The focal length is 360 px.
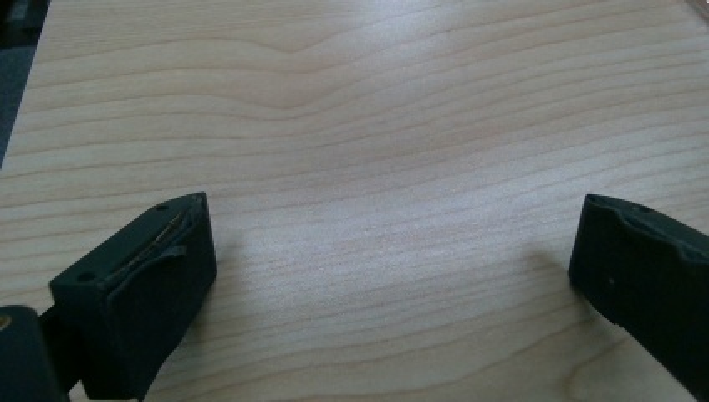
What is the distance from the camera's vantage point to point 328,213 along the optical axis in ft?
0.338

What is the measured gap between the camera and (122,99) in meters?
0.120

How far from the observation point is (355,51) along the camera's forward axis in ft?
0.420

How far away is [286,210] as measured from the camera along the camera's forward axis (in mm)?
104

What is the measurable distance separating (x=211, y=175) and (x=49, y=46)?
8.6cm

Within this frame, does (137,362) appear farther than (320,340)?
No

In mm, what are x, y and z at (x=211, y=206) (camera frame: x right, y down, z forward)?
(-41, 2, 104)

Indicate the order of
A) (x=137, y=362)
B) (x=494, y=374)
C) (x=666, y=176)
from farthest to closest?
(x=666, y=176)
(x=494, y=374)
(x=137, y=362)

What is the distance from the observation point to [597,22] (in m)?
0.133

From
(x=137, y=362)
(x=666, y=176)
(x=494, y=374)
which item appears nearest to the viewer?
(x=137, y=362)

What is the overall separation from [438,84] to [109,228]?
110 millimetres

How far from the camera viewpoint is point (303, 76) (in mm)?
124

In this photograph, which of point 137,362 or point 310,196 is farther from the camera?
point 310,196

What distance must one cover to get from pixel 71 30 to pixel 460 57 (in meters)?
0.143

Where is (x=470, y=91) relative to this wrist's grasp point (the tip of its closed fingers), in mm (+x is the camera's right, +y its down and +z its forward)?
(29, -44, 7)

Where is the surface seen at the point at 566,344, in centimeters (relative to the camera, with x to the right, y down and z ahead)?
(5.2, 3.5, 8.8)

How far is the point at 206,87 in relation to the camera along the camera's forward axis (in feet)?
0.400

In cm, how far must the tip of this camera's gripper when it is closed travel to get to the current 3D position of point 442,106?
4.3

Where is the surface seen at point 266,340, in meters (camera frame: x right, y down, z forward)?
(-0.022, 0.034, 0.090)

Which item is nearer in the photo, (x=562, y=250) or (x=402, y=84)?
(x=562, y=250)

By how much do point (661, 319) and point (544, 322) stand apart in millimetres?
31

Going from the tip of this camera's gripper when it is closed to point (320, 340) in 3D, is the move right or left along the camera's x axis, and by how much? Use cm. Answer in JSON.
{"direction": "left", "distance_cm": 1.8}

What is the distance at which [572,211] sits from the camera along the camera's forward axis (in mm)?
102

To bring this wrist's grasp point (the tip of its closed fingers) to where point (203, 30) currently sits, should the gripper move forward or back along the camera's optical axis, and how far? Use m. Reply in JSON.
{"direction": "forward", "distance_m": 0.019}

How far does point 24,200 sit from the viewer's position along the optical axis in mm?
106

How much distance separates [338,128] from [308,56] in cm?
3.3

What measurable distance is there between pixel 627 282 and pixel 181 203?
0.089m
